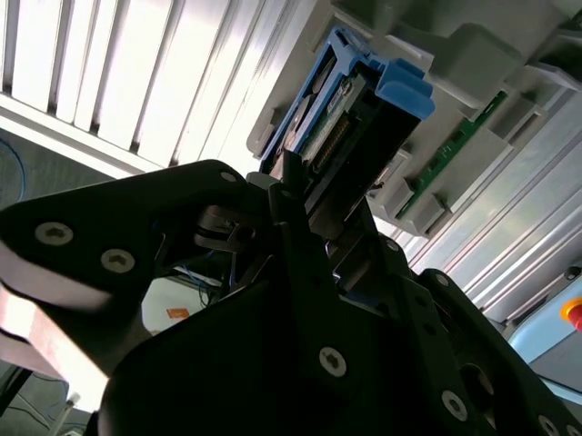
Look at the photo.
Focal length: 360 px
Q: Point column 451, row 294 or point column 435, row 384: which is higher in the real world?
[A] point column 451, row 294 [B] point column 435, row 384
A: [B] point column 435, row 384
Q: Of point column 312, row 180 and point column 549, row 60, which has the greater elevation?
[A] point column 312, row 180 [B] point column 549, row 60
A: [A] point column 312, row 180
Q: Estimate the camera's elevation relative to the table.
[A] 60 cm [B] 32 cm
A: [B] 32 cm
